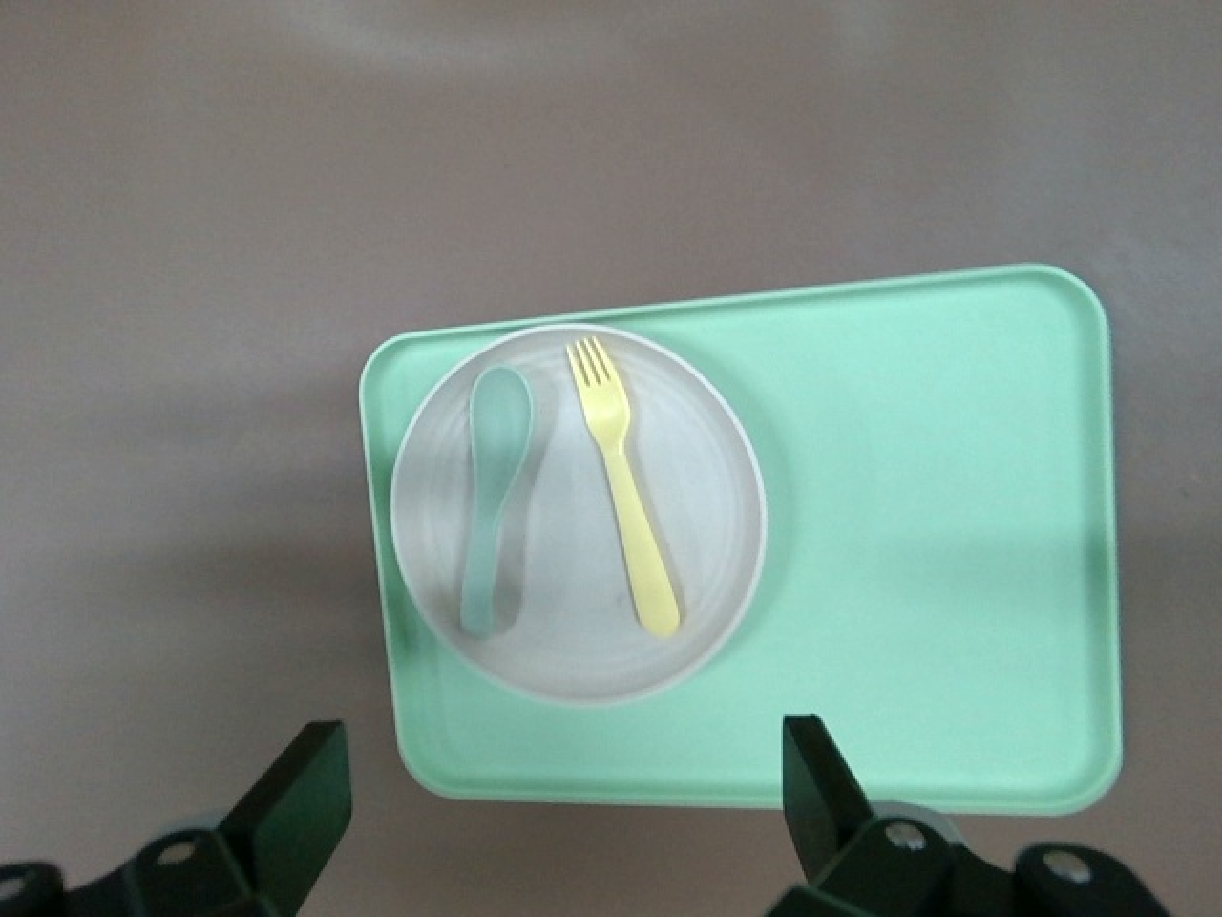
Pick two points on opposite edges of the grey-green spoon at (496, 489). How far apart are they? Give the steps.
True span ≈ 14.9 cm
Edges: (490, 633), (503, 364)
Apparent span = √((503 - 490)² + (633 - 364)²) = 269 px
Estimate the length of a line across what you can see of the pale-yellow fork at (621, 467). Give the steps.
True span ≈ 16.2 cm
Edges: (587, 339), (667, 636)
Apparent span = √((667 - 587)² + (636 - 339)²) = 308 px
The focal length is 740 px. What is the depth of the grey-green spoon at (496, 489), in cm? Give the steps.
Depth = focal length × true span / apparent span = 740 × 14.9 / 269 = 41.0 cm
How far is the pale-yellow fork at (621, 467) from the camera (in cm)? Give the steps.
Depth = focal length × true span / apparent span = 740 × 16.2 / 308 = 38.9 cm
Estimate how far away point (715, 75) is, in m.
0.374
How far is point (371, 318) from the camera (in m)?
0.423
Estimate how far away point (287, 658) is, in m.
0.455
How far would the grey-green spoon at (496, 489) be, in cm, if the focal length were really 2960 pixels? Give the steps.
Depth = focal length × true span / apparent span = 2960 × 14.9 / 269 = 164.0 cm
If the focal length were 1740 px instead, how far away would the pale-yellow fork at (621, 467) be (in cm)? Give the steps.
Depth = focal length × true span / apparent span = 1740 × 16.2 / 308 = 91.5 cm
